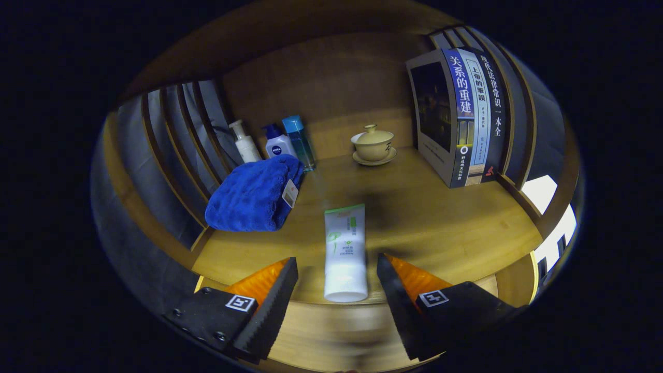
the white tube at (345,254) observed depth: 16 cm
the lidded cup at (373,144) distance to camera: 29 cm
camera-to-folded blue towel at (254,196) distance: 24 cm
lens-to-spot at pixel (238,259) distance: 20 cm
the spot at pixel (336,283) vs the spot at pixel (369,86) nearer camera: the spot at pixel (336,283)
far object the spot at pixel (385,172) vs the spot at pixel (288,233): the spot at pixel (385,172)
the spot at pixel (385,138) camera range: 29 cm
